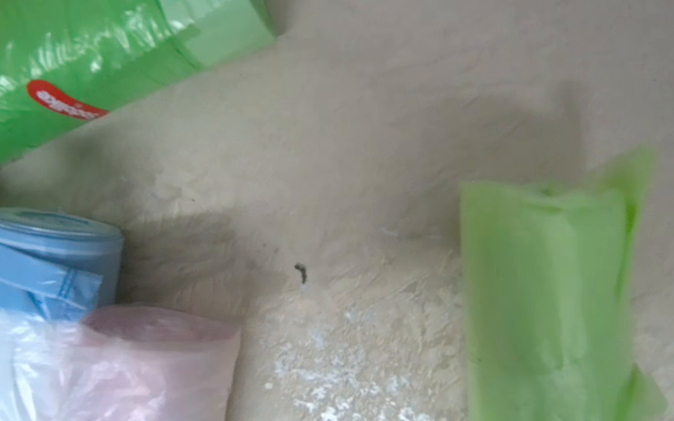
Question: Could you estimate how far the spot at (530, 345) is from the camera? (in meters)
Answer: 0.104

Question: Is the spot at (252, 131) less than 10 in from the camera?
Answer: yes

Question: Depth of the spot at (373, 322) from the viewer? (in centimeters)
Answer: 15.9

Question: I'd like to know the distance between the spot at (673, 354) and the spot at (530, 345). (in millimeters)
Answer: 83

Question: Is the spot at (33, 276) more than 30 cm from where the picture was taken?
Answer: no

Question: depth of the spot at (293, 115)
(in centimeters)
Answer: 16.9

